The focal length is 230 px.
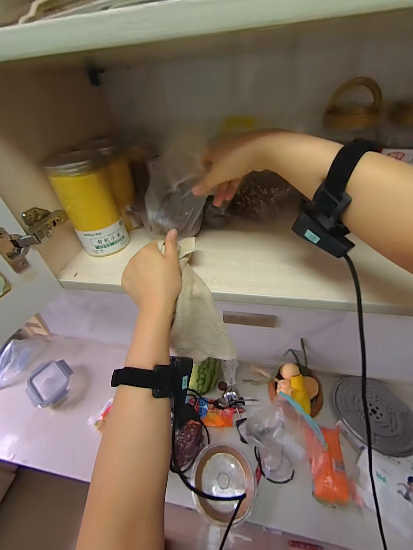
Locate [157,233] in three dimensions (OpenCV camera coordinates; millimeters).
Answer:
(-84, -72, 398)

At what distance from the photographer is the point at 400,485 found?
62.6 centimetres

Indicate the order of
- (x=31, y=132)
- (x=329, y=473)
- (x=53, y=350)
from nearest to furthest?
1. (x=31, y=132)
2. (x=329, y=473)
3. (x=53, y=350)

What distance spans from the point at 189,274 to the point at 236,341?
71.1cm

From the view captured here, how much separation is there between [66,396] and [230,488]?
0.679 meters

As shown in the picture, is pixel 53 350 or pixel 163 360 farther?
pixel 53 350

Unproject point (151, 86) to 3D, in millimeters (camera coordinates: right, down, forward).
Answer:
(-111, -383, 463)

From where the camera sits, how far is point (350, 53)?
1.336 feet

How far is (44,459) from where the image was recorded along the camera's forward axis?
80.6 cm

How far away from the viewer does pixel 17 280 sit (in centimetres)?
31.1

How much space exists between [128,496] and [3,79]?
0.488 m

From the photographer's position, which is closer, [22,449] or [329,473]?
[329,473]

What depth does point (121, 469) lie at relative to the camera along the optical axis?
0.221m

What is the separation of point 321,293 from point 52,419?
105.4cm

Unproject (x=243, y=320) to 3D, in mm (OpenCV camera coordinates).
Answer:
(138, 167, 843)

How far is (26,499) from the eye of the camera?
1.003 metres

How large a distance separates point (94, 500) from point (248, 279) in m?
0.296

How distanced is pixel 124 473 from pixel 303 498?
745 mm

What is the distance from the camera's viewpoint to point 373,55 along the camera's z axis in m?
0.406

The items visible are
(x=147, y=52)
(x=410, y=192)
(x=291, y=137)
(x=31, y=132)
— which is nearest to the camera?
(x=410, y=192)

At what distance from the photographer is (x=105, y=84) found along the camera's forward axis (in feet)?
1.460

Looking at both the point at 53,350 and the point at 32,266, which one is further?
the point at 53,350

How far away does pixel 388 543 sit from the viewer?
57.2cm
